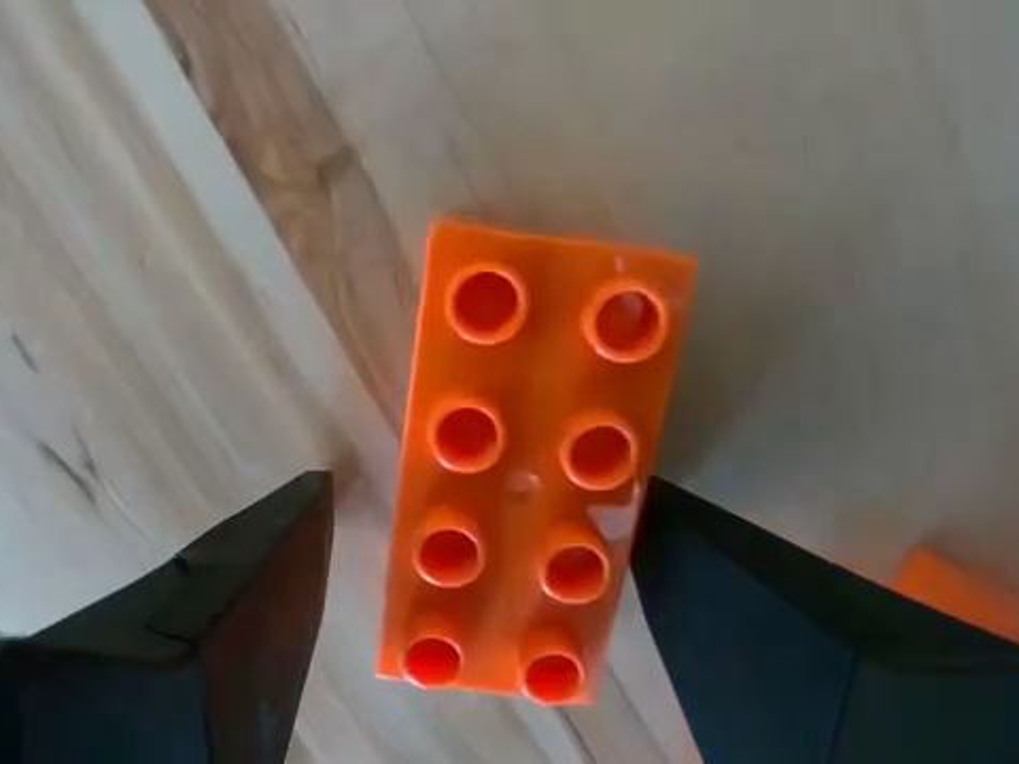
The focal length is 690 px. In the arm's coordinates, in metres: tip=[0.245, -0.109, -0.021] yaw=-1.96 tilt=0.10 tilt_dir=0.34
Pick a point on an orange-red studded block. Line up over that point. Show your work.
Orange-red studded block: at (550, 319)
Where the gripper would land: (494, 507)
Gap right in the picture ~ 0.006 m
Gap up in the picture ~ 0.034 m
Picture right, in the arm's axes = (cos(yaw), sin(yaw)) = (cos(-1.96), sin(-1.96)) = (-0.379, -0.925)
Picture up, in the arm's axes = (-sin(yaw), cos(yaw)) = (0.925, -0.379)
Move = gap right * picture right + gap up * picture up = 0.006 * (-0.379, -0.925) + 0.034 * (0.925, -0.379) = (0.029, -0.018) m
New position = tip + move = (0.245, -0.109) + (0.029, -0.018) = (0.274, -0.127) m
Distance to move = sqrt(0.029**2 + (-0.018)**2) = 0.034 m
Lined up before the move (within 0.02 m)? 0.034 >= 0.02, so no
